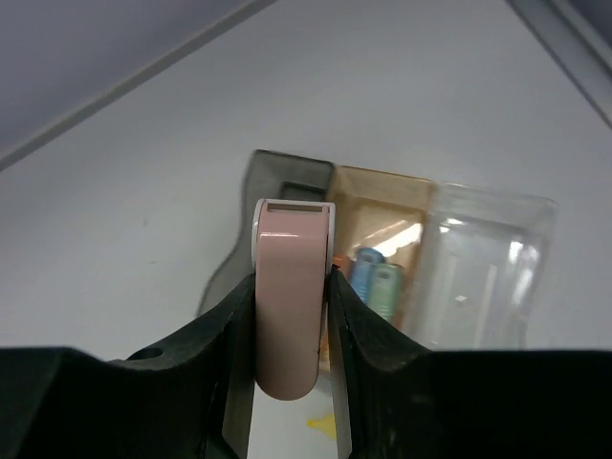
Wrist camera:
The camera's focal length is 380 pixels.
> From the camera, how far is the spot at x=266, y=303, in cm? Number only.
12.1
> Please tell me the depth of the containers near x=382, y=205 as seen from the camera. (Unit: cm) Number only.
35.8
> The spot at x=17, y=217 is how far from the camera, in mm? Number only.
516
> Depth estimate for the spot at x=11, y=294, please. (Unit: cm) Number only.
48.3
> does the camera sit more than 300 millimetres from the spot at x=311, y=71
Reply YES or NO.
YES.
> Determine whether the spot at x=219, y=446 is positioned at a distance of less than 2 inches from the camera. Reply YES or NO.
NO.
